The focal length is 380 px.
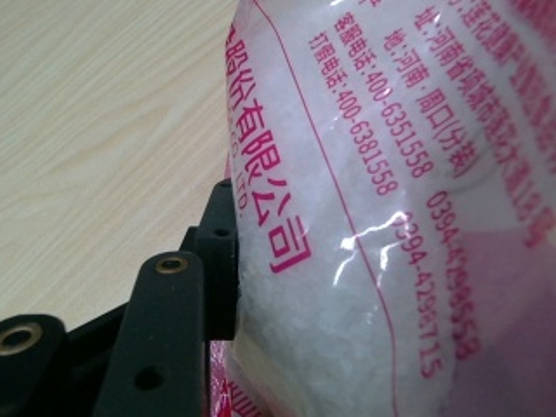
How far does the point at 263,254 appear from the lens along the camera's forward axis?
0.08 metres

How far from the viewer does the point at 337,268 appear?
0.250 ft

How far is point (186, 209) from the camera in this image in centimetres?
16.0

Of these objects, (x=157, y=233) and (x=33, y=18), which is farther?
(x=33, y=18)

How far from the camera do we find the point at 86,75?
221mm

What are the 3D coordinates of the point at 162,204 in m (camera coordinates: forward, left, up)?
(0.165, 0.050, 0.002)

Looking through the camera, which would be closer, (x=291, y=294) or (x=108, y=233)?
(x=291, y=294)

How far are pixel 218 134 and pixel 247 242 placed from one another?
0.331ft

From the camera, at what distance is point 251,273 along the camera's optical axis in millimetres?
83

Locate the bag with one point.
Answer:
[433,174]

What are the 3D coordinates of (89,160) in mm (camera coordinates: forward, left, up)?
(188, 94, 24)

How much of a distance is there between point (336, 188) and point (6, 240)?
169mm

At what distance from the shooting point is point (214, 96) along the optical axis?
18.8 centimetres

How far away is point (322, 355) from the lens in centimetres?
7.1

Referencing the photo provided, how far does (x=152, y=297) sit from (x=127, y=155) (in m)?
0.14

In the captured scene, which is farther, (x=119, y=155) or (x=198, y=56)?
(x=198, y=56)

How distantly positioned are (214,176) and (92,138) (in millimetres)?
77

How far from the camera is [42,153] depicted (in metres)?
0.20
